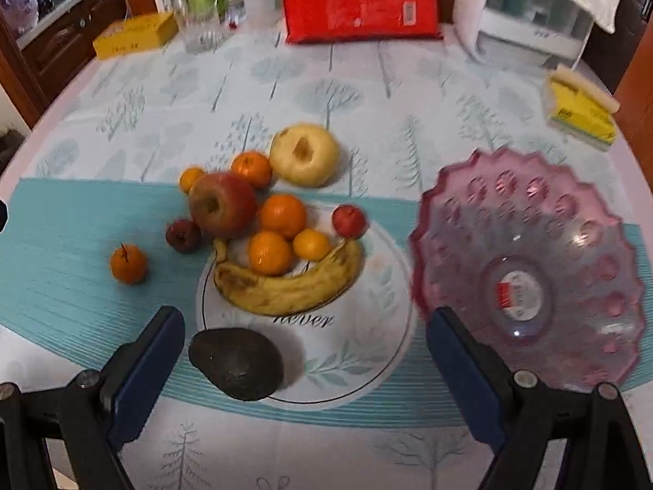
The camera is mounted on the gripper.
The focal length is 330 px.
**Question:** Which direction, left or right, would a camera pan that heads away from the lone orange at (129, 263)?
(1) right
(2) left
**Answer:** 1

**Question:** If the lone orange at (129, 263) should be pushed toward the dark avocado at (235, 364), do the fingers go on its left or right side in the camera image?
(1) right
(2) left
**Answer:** 2

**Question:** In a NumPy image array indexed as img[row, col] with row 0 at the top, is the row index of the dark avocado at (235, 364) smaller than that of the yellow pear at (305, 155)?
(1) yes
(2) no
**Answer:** 2

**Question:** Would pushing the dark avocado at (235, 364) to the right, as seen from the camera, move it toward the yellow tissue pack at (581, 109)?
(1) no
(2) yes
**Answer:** 2

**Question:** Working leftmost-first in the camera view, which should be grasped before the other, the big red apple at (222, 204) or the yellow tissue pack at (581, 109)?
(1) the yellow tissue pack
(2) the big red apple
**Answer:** 2

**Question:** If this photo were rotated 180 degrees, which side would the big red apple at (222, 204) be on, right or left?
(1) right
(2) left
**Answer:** 1

